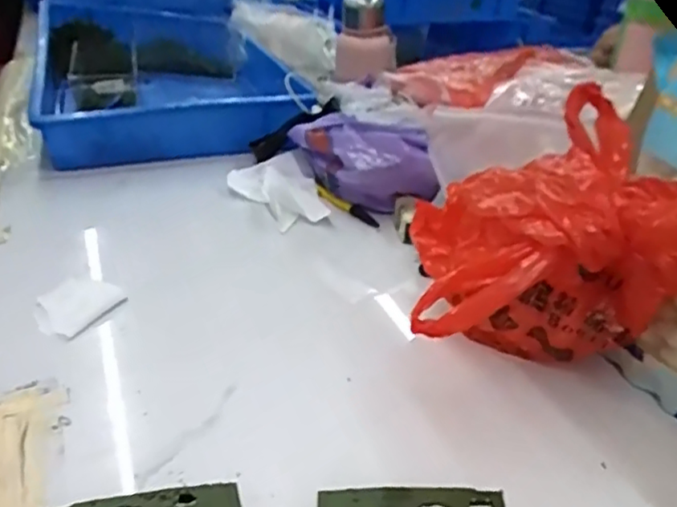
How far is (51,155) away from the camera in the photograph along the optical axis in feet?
2.455

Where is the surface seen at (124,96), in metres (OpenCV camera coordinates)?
(-0.312, -0.228, 0.919)

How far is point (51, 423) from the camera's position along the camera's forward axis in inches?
16.54

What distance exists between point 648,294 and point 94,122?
0.586 meters

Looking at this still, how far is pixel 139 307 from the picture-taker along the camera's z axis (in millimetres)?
543

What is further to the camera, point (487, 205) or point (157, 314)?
point (157, 314)

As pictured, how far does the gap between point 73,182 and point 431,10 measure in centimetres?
91.6

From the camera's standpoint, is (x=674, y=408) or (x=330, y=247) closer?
(x=674, y=408)

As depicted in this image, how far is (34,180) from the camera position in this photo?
2.382 ft

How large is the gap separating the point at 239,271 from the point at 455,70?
1.125 ft

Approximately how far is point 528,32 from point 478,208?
117.7 centimetres

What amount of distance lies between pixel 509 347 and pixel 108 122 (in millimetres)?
504

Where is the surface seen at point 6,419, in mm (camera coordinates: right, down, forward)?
(-223, 111, 421)

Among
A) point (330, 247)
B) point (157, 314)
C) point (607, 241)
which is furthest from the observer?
point (330, 247)

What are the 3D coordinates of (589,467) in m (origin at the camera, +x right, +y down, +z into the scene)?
(0.162, 0.138, 0.418)

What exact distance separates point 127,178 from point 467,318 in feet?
1.704

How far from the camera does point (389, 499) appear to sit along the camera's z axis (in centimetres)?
36.7

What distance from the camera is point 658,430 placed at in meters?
0.449

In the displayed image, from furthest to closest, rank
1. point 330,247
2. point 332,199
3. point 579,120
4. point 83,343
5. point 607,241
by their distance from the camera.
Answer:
1. point 332,199
2. point 330,247
3. point 83,343
4. point 579,120
5. point 607,241

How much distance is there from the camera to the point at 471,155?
622mm

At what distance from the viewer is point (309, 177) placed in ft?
2.463

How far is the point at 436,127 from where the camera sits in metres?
0.538

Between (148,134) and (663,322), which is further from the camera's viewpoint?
(148,134)
